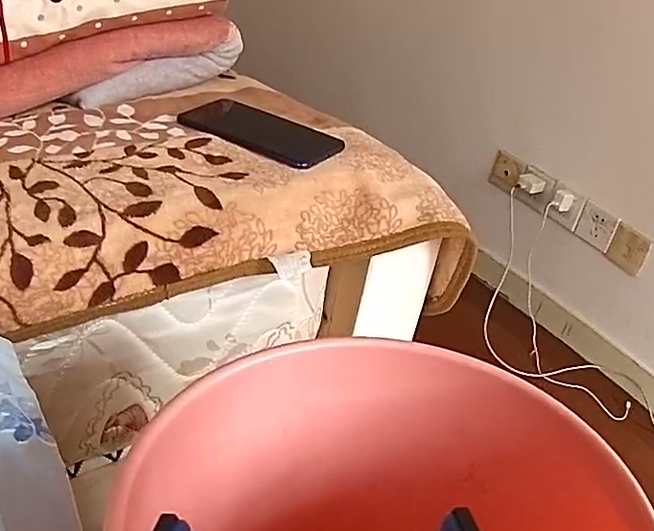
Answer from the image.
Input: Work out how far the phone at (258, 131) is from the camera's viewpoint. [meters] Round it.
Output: 0.54 metres
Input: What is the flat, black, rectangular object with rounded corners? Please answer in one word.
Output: Phone
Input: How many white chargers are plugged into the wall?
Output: There are two white chargers plugged into the wall.
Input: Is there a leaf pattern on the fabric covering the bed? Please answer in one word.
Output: Yes
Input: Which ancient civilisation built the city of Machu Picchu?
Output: Machu Picchu was built by the Inca civilisation.
